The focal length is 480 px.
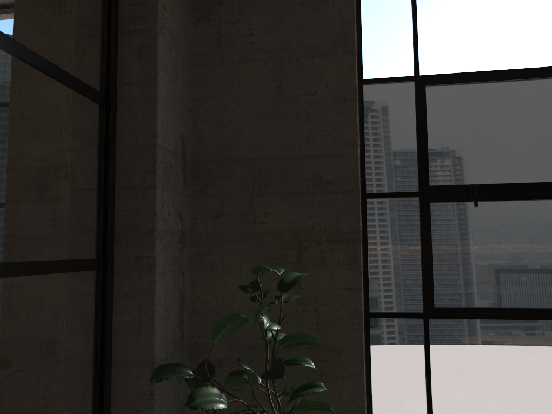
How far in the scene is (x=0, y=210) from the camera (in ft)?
5.13

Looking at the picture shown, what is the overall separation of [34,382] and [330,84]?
193 centimetres

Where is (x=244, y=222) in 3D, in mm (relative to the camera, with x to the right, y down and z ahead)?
(-172, 83, 2581)

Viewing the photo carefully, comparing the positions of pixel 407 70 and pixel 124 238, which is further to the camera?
pixel 407 70

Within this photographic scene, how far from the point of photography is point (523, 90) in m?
2.47

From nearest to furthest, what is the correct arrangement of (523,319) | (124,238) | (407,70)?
(124,238) < (523,319) < (407,70)

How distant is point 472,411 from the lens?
238 cm

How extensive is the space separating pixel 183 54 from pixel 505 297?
210 centimetres

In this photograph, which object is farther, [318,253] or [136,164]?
[318,253]

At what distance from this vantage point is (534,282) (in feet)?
7.82

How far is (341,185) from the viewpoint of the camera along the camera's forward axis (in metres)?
2.51

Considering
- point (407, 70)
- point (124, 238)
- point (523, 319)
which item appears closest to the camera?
point (124, 238)

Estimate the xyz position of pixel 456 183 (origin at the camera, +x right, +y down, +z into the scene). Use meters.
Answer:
(0.94, -0.12, 2.49)

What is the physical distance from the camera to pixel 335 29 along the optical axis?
259 cm

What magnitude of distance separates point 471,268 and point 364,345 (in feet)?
2.19

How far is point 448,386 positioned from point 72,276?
186 centimetres

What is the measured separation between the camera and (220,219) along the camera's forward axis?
2605 millimetres

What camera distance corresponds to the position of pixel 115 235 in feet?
7.31

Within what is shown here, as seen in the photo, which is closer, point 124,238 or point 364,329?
point 124,238

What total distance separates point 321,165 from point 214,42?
3.06 ft

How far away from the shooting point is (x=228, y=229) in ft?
8.50

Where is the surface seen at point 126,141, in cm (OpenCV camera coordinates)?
(-71, -31, 226)

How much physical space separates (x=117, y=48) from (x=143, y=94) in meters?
0.27
